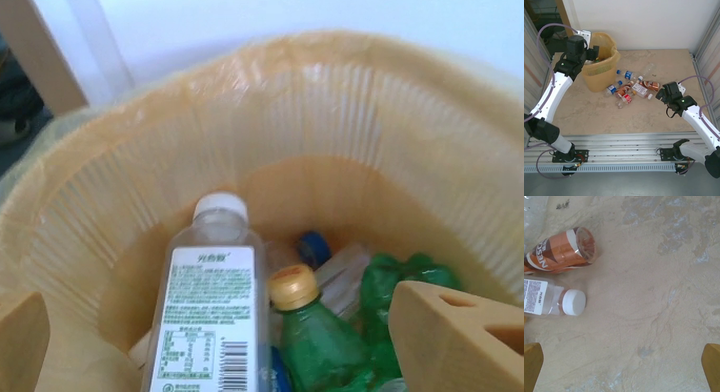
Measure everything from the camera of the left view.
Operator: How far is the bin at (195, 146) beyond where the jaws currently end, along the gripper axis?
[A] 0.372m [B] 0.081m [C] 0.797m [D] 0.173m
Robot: [D]
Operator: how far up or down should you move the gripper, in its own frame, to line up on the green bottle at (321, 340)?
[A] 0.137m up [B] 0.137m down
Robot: [B]
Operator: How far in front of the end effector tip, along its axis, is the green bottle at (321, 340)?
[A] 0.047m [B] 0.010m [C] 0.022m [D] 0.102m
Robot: [D]
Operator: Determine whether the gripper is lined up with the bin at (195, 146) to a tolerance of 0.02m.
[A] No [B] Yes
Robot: [A]
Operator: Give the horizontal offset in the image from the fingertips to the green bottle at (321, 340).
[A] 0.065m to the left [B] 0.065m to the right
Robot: [B]
